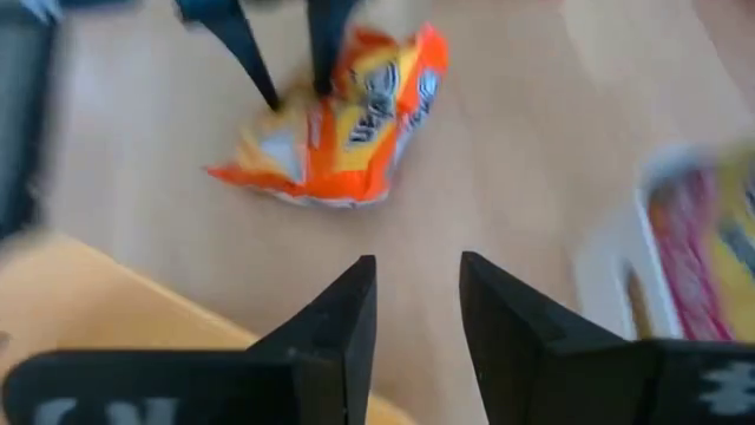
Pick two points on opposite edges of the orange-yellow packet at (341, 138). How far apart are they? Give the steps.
Real size ≈ 13.1 cm
Edges: (281, 196), (444, 41)
Apparent size = sqrt((444 - 281)^2 + (196 - 41)^2) = 225 px
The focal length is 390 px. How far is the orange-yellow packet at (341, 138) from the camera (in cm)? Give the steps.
Distance from the camera = focal length * real size / apparent size = 390 * 13.1 / 225 = 22.7 cm
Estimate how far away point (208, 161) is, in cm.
24.7
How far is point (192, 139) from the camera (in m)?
0.25
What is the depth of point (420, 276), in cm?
22.0
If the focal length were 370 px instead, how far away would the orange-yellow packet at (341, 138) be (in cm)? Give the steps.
Distance from the camera = focal length * real size / apparent size = 370 * 13.1 / 225 = 21.5 cm
